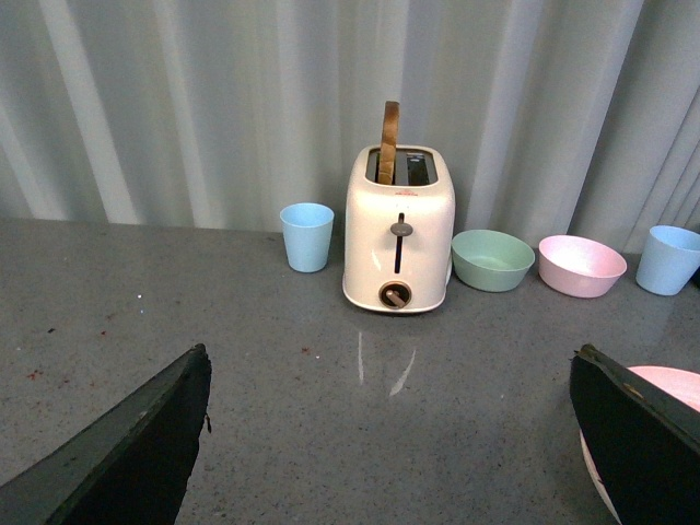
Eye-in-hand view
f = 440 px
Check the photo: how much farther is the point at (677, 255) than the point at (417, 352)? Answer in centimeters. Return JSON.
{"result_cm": 9.1}
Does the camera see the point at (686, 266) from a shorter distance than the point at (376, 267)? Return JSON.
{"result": false}
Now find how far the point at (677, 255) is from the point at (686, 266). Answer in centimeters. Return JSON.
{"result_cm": 2.1}
